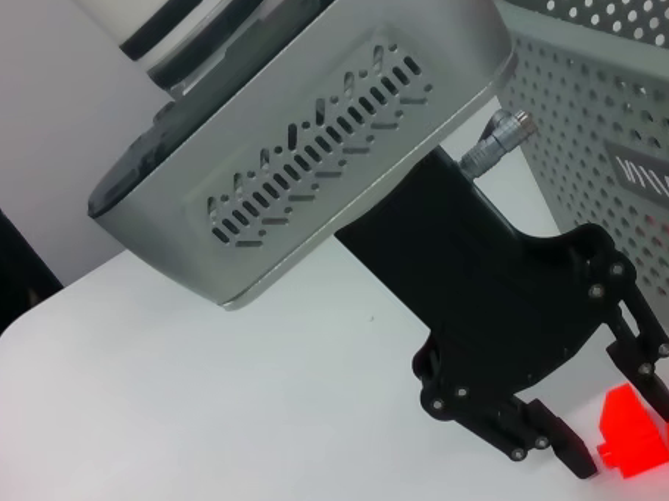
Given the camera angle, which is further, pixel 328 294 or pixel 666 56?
pixel 328 294

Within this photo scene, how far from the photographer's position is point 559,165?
1.250 ft

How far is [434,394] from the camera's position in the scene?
291 millimetres

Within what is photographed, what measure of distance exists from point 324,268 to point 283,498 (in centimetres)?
18.3

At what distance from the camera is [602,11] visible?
45.6 cm

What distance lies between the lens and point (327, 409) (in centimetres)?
46.1

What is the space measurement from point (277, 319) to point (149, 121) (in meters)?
0.36

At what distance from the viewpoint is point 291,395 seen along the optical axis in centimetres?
48.4

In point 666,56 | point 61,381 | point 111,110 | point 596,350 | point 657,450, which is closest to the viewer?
point 666,56

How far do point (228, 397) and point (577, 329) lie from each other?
279 millimetres

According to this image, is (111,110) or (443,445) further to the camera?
(111,110)

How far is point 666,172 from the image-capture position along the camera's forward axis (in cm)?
28.8

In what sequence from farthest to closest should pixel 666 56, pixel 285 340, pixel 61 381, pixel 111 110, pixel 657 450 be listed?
pixel 111 110
pixel 61 381
pixel 285 340
pixel 657 450
pixel 666 56

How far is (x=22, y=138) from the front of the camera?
811 millimetres

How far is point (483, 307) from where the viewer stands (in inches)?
10.56

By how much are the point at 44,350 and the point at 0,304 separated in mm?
1649

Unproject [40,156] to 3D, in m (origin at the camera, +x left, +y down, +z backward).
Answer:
(0.266, -0.085, -0.821)

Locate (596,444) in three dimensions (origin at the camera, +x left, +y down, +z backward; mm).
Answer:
(-106, 79, -360)

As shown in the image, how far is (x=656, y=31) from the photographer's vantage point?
47.0 centimetres

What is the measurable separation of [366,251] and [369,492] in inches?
7.24

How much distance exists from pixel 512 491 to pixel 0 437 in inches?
14.93

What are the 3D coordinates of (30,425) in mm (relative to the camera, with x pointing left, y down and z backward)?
(199, 115, -596)

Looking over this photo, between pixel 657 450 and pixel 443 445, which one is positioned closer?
pixel 657 450
